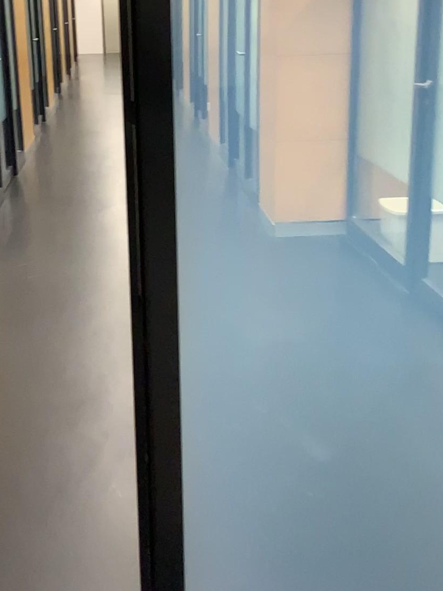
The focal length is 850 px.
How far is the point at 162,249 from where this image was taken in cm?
155

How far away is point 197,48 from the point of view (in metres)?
1.44

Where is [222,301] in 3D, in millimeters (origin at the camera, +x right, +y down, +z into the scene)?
(1, 11, 1602)

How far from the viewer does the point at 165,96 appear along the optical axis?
4.78 ft

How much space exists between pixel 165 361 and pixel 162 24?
24.1 inches

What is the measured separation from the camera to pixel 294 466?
1.72 meters

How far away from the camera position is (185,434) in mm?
1651

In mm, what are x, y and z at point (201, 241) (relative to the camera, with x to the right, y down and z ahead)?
(-36, -99, 1554)

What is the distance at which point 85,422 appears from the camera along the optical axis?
2.99 m

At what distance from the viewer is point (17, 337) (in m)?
3.70

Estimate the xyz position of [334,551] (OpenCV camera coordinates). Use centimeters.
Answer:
(23, 51, 179)

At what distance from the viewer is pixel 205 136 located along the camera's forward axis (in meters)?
1.49

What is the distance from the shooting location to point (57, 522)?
8.02 ft
